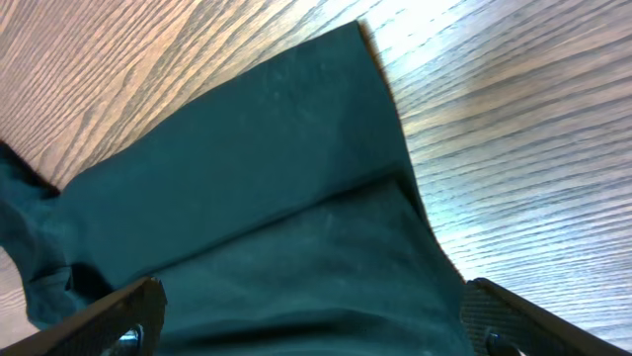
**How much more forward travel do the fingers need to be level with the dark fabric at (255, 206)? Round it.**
Roughly 14 centimetres.

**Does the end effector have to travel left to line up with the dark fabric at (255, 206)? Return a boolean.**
true

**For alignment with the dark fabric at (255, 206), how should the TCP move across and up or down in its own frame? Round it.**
5 centimetres left, 5 centimetres down.

